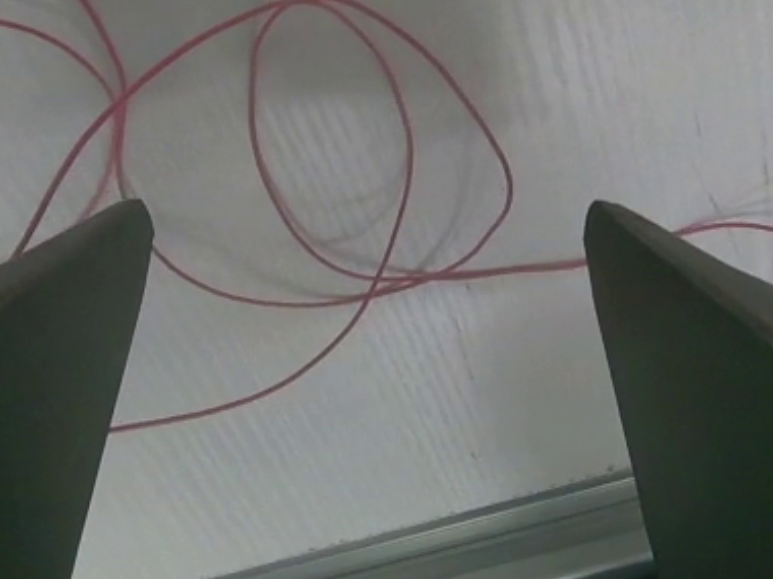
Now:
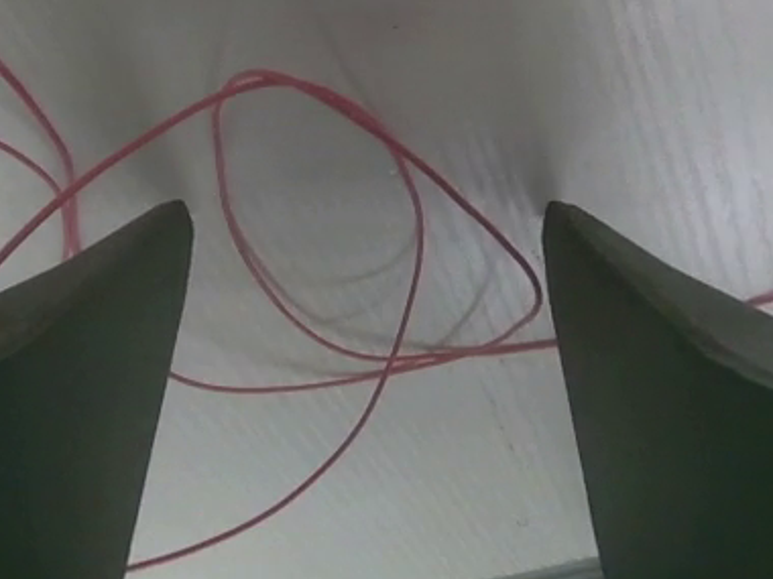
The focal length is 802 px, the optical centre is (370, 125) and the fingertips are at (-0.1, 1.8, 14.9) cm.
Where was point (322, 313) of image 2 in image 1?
[321, 235]
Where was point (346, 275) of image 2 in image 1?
[348, 198]
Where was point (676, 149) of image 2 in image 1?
[612, 97]
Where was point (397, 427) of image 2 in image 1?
[370, 348]
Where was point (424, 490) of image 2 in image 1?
[389, 416]
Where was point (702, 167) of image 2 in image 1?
[633, 114]
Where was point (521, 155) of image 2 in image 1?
[495, 95]
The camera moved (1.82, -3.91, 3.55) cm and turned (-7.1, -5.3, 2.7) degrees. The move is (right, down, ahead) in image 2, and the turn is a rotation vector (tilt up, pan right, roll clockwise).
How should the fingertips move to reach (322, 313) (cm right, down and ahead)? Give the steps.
In image 1: (321, 235)
Lens distortion: small
Corrected for the turn = (321, 235) rotated by (7.1, 5.3, -2.7) degrees = (398, 135)
Parallax in y = 135 − 313 = -178 px
Pixels from centre = 135 − 125 = 10 px
Depth = (focal length × move down − pixels from centre × move ahead) ÷ parallax = (802 × (-3.91) − 10 × 3.55) ÷ (-178) = (-3135.82 − 35.5) ÷ (-178) = -3171.32 ÷ (-178) = 17.8 cm
Right of the camera = (x − centre x) × depth ÷ focal length = (322 − 370) × 17.8 ÷ 802 = -1.1 cm
Down from the camera = (y − centre y) × depth ÷ focal length = (313 − 125) × 17.8 ÷ 802 = 4.2 cm
From the fingertips = (right, down, depth) − fingertips = (-1.1, 4.2, 17.8) − (-0.1, 1.8, 14.9) = (-1.0, 2.4, 2.9) cm
Between the fingers? no
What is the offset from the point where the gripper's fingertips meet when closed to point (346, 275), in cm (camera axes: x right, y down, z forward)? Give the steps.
In image 1: (348, 198)
Lens distortion: small
Corrected for the turn = (348, 198) rotated by (7.1, 5.3, -2.7) degrees = (423, 98)
Parallax in y = 98 − 275 = -177 px
Pixels from centre = 98 − 125 = -27 px
Depth = (focal length × move down − pixels from centre × move ahead) ÷ parallax = (802 × (-3.91) − (-27) × 3.55) ÷ (-177) = (-3135.82 − (-95.85)) ÷ (-177) = -3039.97 ÷ (-177) = 17.2 cm
Right of the camera = (x − centre x) × depth ÷ focal length = (346 − 370) × 17.2 ÷ 802 = -0.5 cm
Down from the camera = (y − centre y) × depth ÷ focal length = (275 − 125) × 17.2 ÷ 802 = 3.2 cm
From the fingertips = (right, down, depth) − fingertips = (-0.5, 3.2, 17.2) − (-0.1, 1.8, 14.9) = (-0.4, 1.4, 2.3) cm
Between the fingers? no
